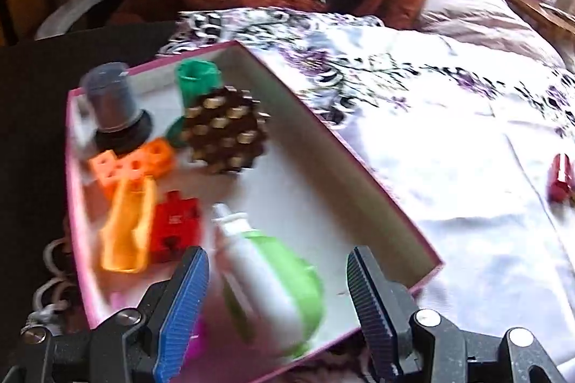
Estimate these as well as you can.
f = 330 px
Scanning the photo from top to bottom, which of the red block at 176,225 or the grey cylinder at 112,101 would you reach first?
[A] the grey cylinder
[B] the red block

[A]

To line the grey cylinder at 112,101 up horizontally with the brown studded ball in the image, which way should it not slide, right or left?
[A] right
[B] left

[B]

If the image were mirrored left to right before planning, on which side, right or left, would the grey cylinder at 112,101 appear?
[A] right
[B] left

[A]

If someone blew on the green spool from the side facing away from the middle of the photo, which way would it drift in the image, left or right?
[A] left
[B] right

[B]

